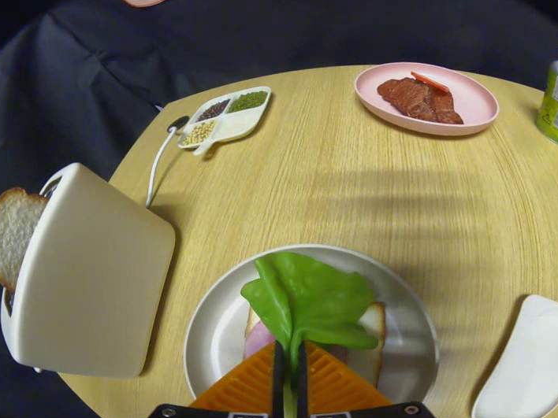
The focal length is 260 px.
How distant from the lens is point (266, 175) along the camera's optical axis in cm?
31.1

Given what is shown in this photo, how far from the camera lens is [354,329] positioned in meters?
0.147

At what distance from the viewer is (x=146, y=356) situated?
22.1cm

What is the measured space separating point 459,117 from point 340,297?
282 millimetres

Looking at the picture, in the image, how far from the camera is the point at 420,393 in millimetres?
114

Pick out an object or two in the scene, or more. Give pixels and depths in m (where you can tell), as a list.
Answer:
- cream toaster (91, 279): 0.171 m
- white tray (535, 364)
- wooden table (411, 201): 0.229 m
- round white plate (411, 319): 0.152 m
- leafy greens (310, 301): 0.154 m
- pink ham slice (258, 338): 0.172 m

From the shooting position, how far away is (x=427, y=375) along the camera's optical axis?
0.394 ft

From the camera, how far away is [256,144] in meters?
0.357

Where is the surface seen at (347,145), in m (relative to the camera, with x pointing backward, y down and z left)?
(-0.300, -0.091, -0.082)

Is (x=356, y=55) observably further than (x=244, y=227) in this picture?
Yes

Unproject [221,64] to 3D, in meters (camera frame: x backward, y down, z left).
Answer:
(-0.630, -0.488, 0.170)

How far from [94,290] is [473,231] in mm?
343

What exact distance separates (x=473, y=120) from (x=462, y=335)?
0.297 m

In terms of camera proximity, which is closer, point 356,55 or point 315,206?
point 315,206

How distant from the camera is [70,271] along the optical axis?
0.153m

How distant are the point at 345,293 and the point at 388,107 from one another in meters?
0.294

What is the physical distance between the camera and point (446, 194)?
217 millimetres

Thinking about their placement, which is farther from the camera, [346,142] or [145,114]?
[145,114]
